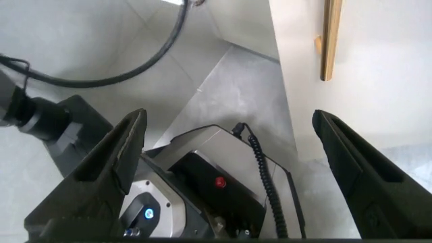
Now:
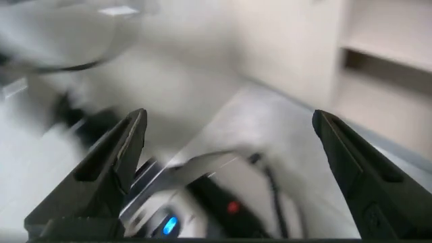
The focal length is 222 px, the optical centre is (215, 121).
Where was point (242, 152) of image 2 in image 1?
[228, 123]
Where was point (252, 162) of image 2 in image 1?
[238, 133]
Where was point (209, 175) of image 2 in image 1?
[195, 151]
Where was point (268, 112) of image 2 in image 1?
[252, 77]
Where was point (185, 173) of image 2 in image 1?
[170, 151]
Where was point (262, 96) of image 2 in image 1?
[245, 61]
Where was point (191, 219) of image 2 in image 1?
[171, 201]
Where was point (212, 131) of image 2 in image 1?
[197, 104]
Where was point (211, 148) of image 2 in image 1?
[197, 123]
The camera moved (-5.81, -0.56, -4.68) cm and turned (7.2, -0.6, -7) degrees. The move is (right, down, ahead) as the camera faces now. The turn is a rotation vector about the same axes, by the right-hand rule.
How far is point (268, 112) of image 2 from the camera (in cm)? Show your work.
Same point in image 1: (252, 77)
Lens distortion: small
Corrected for the turn = (252, 77) rotated by (-7.2, 0.6, 7) degrees = (257, 110)
Disparity in x = 257 − 268 = -11 px
Pixels from centre = 257 − 215 = 42 px
Depth = (focal length × move right − pixels from centre × move ahead) ÷ disparity = (222 × (-5.81) − 42 × (-4.68)) ÷ (-11) = (-1289.82 − (-196.56)) ÷ (-11) = -1093.26 ÷ (-11) = 99.4 cm
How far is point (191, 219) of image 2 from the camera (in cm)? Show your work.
Same point in image 1: (171, 201)
Lens distortion: small
Corrected for the turn = (171, 201) rotated by (-7.2, 0.6, 7) degrees = (159, 228)
Disparity in x = 159 − 191 = -32 px
Pixels from centre = 159 − 215 = -56 px
Depth = (focal length × move right − pixels from centre × move ahead) ÷ disparity = (222 × (-5.81) − (-56) × (-4.68)) ÷ (-32) = (-1289.82 − 262.08) ÷ (-32) = -1551.9 ÷ (-32) = 48.5 cm
